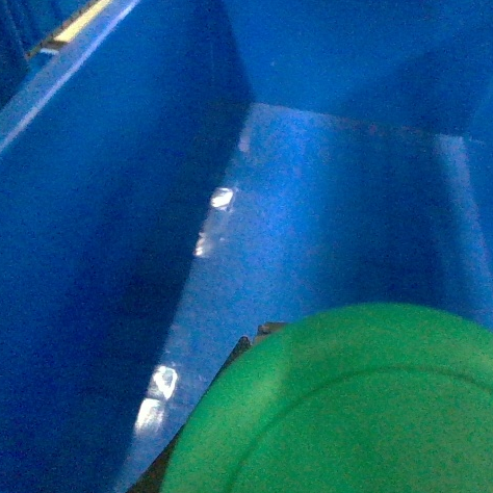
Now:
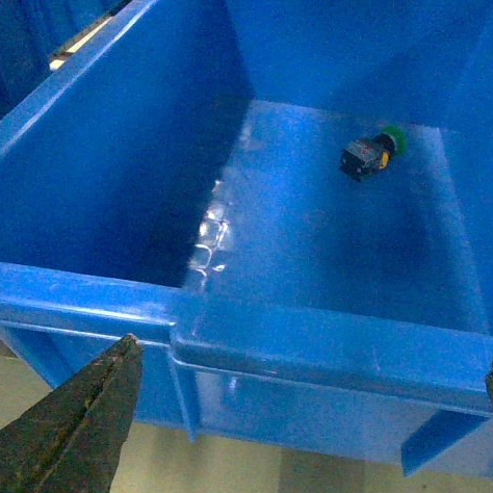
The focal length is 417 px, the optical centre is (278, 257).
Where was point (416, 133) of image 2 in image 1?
[436, 143]
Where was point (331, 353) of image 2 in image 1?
out of view
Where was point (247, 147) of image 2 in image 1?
[244, 163]
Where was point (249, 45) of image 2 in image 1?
[247, 43]
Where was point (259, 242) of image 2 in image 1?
[255, 286]
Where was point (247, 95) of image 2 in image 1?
[245, 98]
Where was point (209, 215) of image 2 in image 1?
[199, 252]
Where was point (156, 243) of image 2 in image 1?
[138, 289]
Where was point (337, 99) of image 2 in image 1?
[347, 104]
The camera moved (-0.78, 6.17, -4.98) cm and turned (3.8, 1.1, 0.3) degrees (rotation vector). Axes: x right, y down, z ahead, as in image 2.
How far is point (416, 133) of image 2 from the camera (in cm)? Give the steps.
In image 1: (436, 143)
Lens distortion: small
Corrected for the turn = (436, 143) rotated by (-3.8, -1.1, -0.3) degrees = (424, 172)
Shift in y = 172 - 133 = 39 px
Pixels from centre = 172 - 257 = -85 px
Depth = (focal length * move down - pixels from centre * move ahead) / shift = (417 * 6.17 - (-85) * (-4.98)) / 39 = (2572.89 - 423.3) / 39 = 2149.59 / 39 = 55.1 cm
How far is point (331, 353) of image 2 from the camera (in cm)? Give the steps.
In image 1: out of view, so can't triangulate
Depth ≈ 13.4 cm
